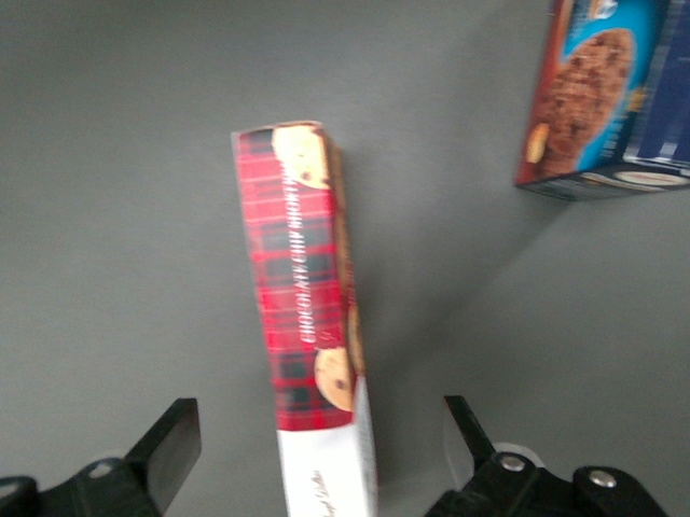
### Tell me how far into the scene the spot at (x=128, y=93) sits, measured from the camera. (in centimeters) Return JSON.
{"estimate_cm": 27.6}

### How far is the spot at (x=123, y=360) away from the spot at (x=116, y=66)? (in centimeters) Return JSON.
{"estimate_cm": 20.1}

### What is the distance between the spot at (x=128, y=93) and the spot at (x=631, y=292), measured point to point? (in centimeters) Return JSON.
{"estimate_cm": 35.8}

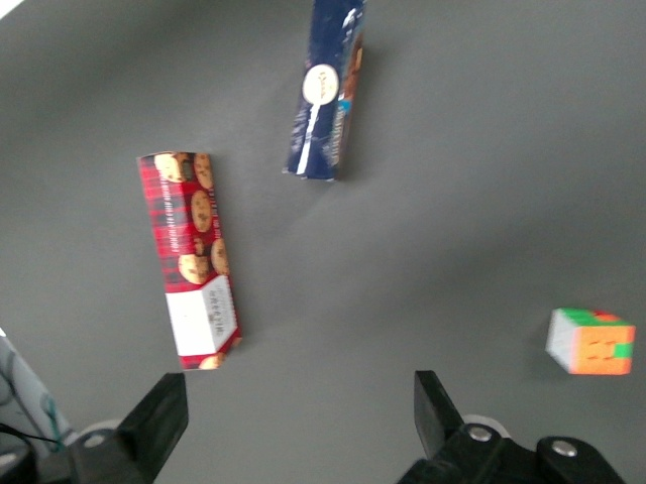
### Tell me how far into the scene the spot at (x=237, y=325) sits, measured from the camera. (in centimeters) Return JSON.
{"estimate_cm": 50.7}

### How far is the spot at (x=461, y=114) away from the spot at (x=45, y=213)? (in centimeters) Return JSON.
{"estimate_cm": 52.7}

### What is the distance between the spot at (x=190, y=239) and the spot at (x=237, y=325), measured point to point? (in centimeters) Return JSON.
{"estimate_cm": 14.5}

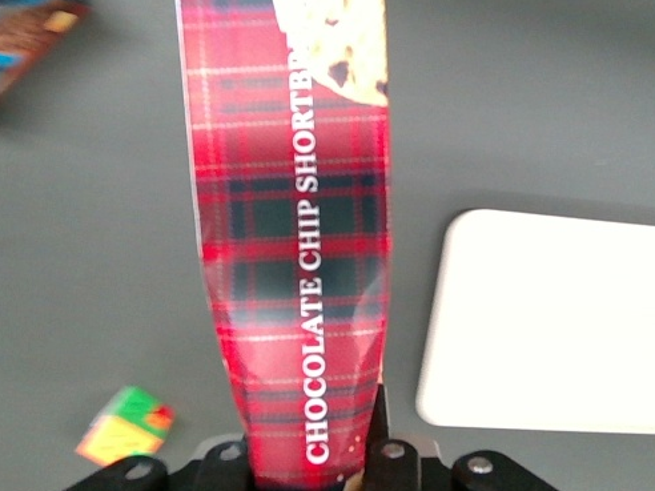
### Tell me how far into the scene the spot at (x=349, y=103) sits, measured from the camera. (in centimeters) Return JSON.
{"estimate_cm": 9.5}

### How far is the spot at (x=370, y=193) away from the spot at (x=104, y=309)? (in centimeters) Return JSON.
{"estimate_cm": 52.3}

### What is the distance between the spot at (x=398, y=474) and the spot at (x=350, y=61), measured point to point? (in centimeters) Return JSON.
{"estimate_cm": 8.3}

